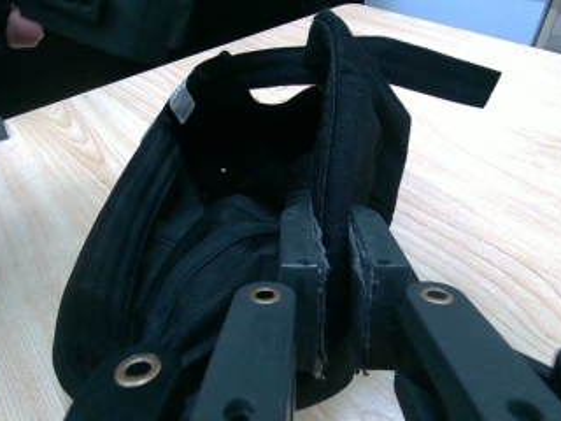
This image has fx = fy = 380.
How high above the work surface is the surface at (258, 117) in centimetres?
7.8

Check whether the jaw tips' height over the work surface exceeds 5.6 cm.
Yep

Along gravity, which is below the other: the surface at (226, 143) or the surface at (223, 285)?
surface at (223, 285)

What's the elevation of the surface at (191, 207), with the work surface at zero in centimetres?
4.1

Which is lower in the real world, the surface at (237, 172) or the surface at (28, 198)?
surface at (28, 198)

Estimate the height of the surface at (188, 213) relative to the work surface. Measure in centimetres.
4.0

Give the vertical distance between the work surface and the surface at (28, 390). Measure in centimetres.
0.0

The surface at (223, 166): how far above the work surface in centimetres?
5.3

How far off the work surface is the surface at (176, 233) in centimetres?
3.6

